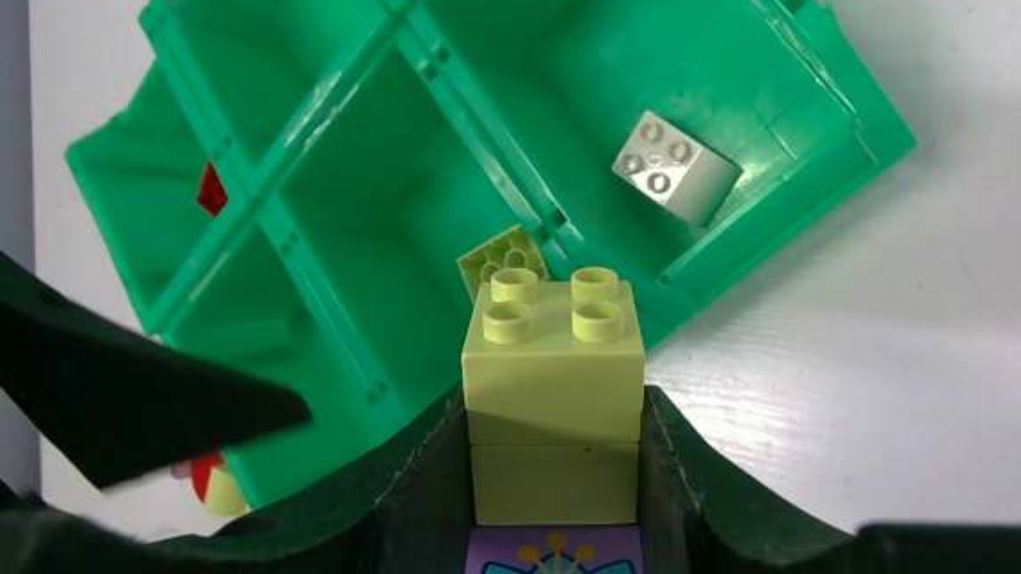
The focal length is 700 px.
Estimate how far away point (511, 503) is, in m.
0.135
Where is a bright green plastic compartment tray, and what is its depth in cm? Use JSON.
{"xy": [410, 77], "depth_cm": 32.7}
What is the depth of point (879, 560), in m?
0.033
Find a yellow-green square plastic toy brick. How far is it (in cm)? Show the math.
Pixel: (555, 349)
Edge pixels: (463, 357), (643, 357)
Span in pixels = 643 - 463 = 180 px
Real span ≈ 3.1 cm
Distance = focal length · real span / span in pixels = 700 · 3.1 / 180 = 12.1 cm
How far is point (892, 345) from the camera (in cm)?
29.5
